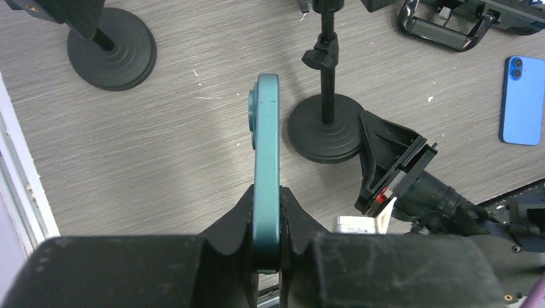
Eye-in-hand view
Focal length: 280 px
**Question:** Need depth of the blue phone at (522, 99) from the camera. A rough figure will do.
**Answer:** 46 cm

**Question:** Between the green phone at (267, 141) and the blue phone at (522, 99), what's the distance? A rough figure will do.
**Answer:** 57 cm

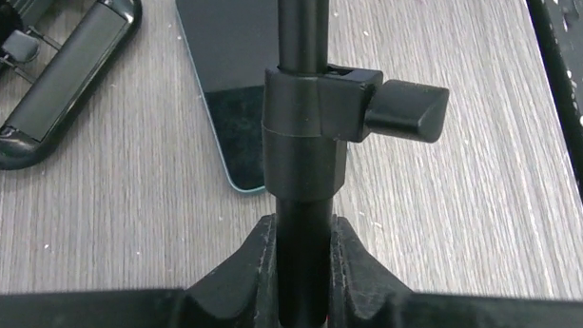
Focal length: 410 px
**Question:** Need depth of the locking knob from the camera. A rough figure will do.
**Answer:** 9 cm

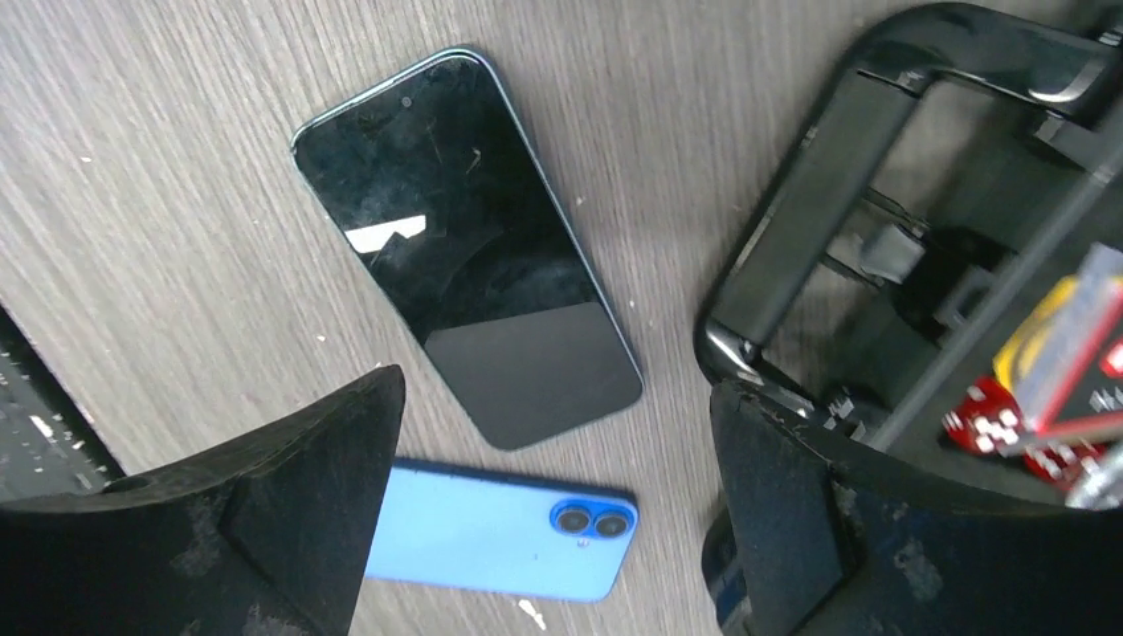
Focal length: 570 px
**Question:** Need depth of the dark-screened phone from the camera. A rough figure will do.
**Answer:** 20 cm

